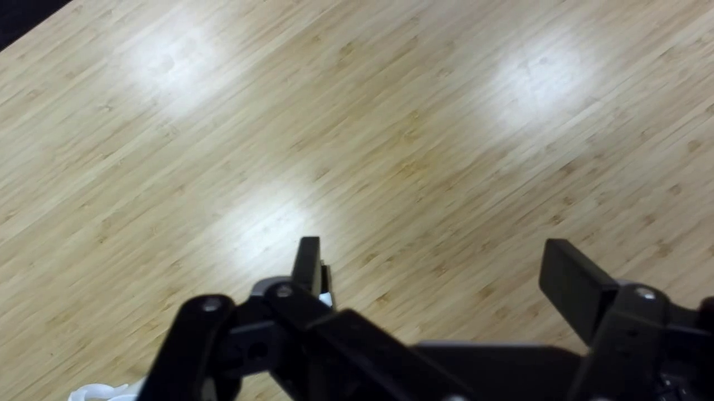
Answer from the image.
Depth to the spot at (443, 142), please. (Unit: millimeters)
The depth of the spot at (443, 142) is 369 millimeters.
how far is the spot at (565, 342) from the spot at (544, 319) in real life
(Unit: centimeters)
The Euclidean distance from the spot at (544, 319) to the spot at (565, 342) measures 2.6 centimeters.
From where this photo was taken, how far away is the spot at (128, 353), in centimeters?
The depth of the spot at (128, 353) is 36.7 centimeters.
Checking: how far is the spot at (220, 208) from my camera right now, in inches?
Relative to the camera, the spot at (220, 208) sits at a depth of 14.5 inches.
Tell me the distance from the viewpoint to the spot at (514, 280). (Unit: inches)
The distance between the lens and the spot at (514, 280) is 14.5 inches.
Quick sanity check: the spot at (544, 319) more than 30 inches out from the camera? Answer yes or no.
no
